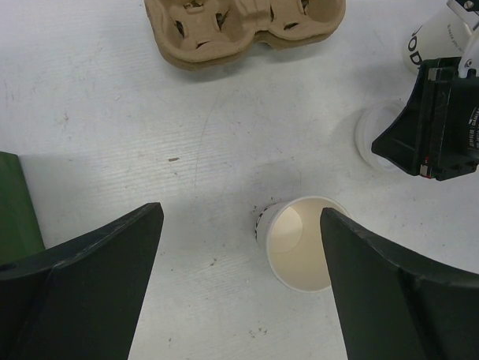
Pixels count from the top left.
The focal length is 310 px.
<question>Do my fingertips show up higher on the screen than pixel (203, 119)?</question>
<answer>no</answer>
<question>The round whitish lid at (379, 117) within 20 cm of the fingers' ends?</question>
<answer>no</answer>
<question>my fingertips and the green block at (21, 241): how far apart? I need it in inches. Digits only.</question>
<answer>9.8</answer>
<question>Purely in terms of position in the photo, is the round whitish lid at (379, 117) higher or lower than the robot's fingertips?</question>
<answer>higher</answer>
